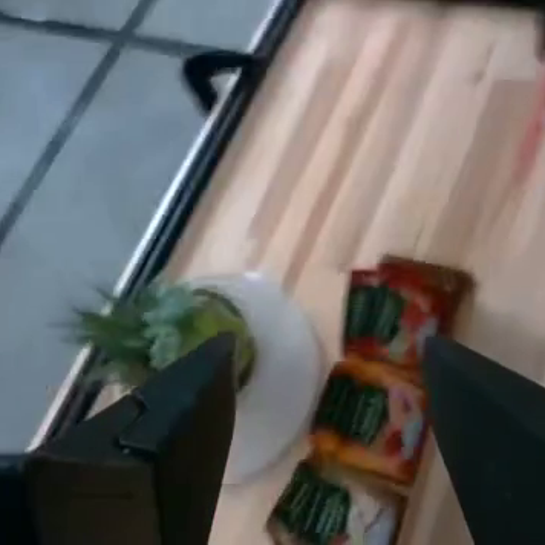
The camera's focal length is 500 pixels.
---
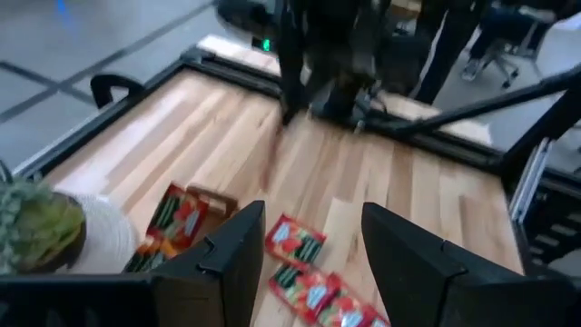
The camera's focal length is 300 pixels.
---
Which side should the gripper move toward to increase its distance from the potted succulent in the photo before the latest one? right
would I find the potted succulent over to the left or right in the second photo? left
